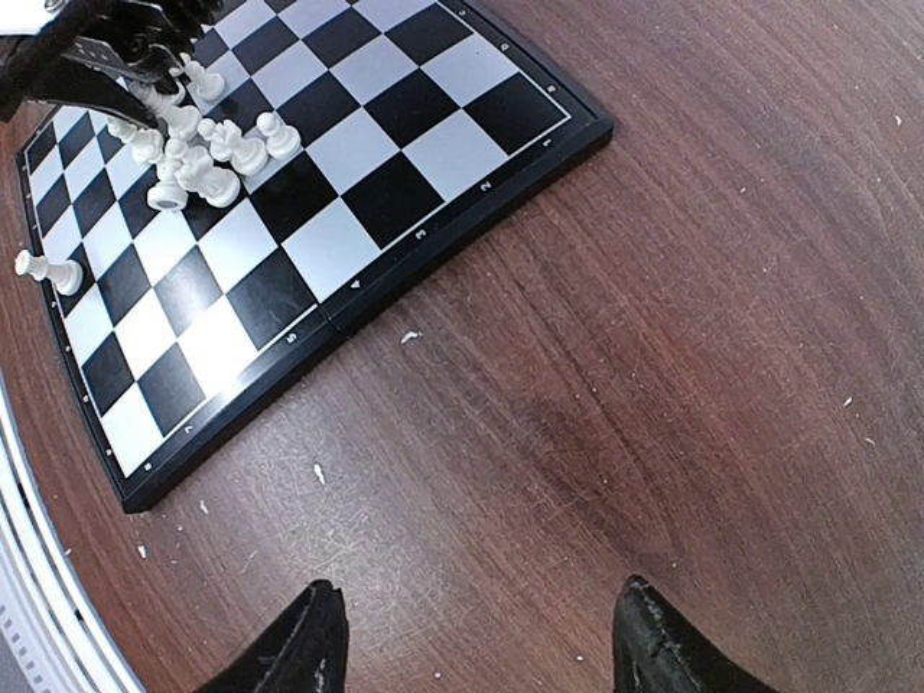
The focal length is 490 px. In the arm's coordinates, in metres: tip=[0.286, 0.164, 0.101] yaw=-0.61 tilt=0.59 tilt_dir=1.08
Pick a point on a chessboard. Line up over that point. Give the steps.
Chessboard: at (430, 116)
Going straight down, the gripper lands at: (496, 523)
Gap right in the image ~ -0.022 m
Gap up in the image ~ 0.165 m
Image right, in the arm's axes = (cos(yaw), sin(yaw)) = (cos(-0.61), sin(-0.61)) = (0.820, -0.573)
Image up, in the arm's axes = (-sin(yaw), cos(yaw)) = (0.573, 0.820)
Move = gap right * image right + gap up * image up = -0.022 * (0.820, -0.573) + 0.165 * (0.573, 0.820) = (0.077, 0.148) m
New position = tip + move = (0.286, 0.164) + (0.077, 0.148) = (0.363, 0.312) m
Distance to move = sqrt(0.077**2 + 0.148**2) = 0.167 m
Lined up to begin with (within 0.02 m)? 0.167 >= 0.02, so no
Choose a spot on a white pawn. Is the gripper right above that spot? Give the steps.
White pawn: at (283, 140)
Going straight down, the gripper lands at: (496, 523)
Gap right in the image ~ -0.087 m
Gap up in the image ~ 0.160 m
Image right, in the arm's axes = (cos(yaw), sin(yaw)) = (cos(-0.61), sin(-0.61)) = (0.820, -0.573)
Image up, in the arm's axes = (-sin(yaw), cos(yaw)) = (0.573, 0.820)
Move = gap right * image right + gap up * image up = -0.087 * (0.820, -0.573) + 0.160 * (0.573, 0.820) = (0.020, 0.181) m
New position = tip + move = (0.286, 0.164) + (0.020, 0.181) = (0.306, 0.345) m
Distance to move = sqrt(0.020**2 + 0.181**2) = 0.182 m
Lined up (within 0.02 m)? 0.182 >= 0.02, so no
